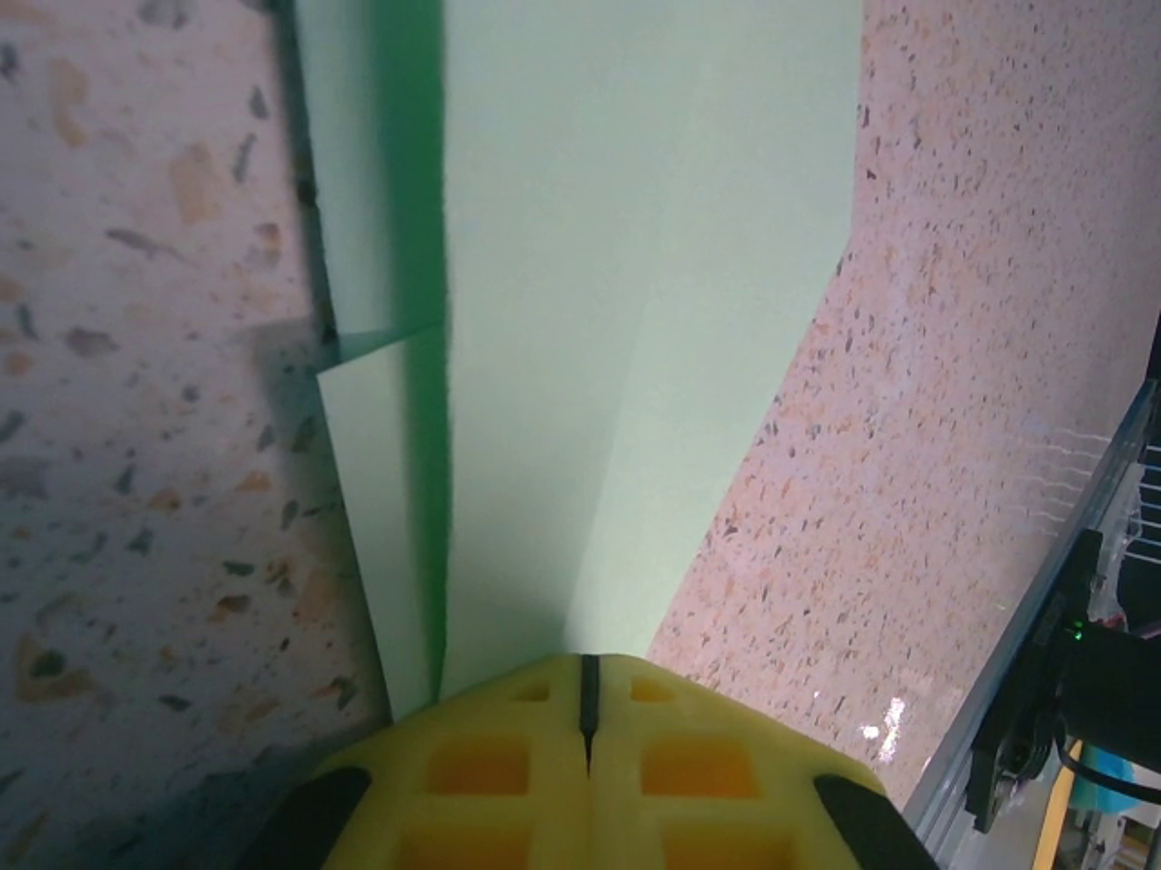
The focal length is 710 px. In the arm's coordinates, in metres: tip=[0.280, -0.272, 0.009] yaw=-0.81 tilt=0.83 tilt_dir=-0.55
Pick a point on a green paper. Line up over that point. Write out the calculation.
Green paper: pixel (650, 158)
Where the gripper would land: (572, 682)
Error right in the picture ~ 0.012 m
Error up in the picture ~ 0.066 m
Picture right, in the arm's axes = (cos(yaw), sin(yaw)) = (cos(-0.81), sin(-0.81)) = (0.689, -0.724)
Picture up, in the arm's axes = (-sin(yaw), cos(yaw)) = (0.724, 0.689)
Move = error right * picture right + error up * picture up = 0.012 * (0.689, -0.724) + 0.066 * (0.724, 0.689) = (0.056, 0.037) m
Target = tip + move = (0.280, -0.272) + (0.056, 0.037) = (0.336, -0.235) m
Distance to move = sqrt(0.056**2 + 0.037**2) = 0.067 m
Already lined up (within 0.02 m)? 0.067 >= 0.02, so no
